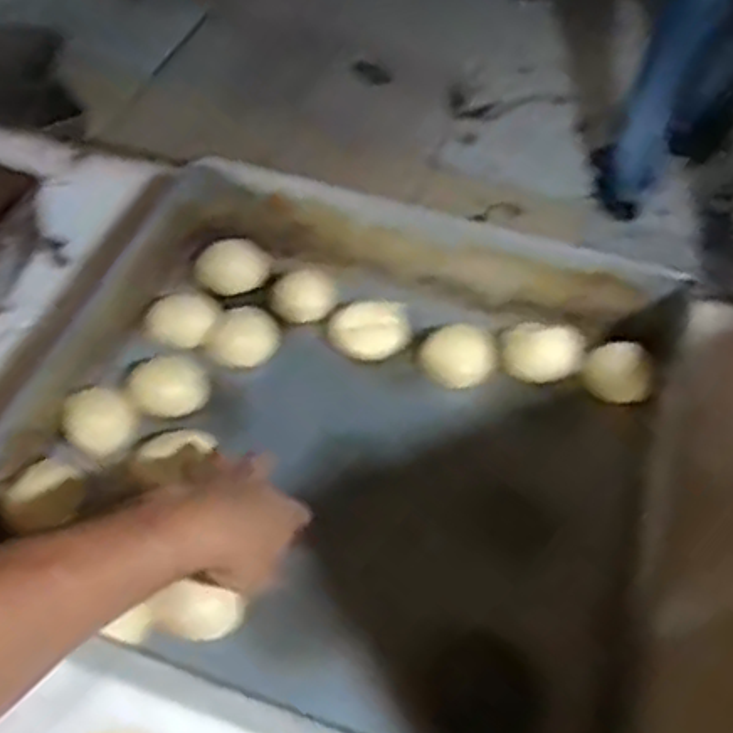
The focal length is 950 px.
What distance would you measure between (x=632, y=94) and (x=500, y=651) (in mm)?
1753

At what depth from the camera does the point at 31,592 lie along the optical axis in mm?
399

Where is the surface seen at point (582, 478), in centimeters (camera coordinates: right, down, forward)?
(15.5, 8.1, 69.6)

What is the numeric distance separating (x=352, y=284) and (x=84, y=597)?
0.404 m

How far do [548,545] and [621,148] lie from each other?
1.622m

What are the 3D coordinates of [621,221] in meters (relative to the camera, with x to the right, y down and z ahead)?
(0.565, -0.324, 2.165)

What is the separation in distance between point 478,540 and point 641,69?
167.9cm

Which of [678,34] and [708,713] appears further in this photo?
[678,34]

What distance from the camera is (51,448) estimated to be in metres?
0.649

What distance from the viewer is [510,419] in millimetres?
724

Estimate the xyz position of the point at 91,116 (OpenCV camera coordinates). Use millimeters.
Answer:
(-633, -575, 2148)

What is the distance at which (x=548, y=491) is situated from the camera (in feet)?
2.276

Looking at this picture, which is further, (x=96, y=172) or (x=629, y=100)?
(x=629, y=100)

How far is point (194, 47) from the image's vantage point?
247.2cm

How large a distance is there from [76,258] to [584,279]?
0.418 meters

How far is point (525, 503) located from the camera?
691 millimetres

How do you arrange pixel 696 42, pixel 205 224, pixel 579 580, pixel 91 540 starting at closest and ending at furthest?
pixel 91 540
pixel 579 580
pixel 205 224
pixel 696 42

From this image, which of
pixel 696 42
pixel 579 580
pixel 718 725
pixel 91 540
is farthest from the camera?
pixel 696 42

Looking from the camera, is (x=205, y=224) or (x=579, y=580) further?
(x=205, y=224)

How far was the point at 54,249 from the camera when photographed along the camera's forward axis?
2.538ft

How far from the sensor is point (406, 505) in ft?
2.257

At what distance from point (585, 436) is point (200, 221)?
35.2 cm

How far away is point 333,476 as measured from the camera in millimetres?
689
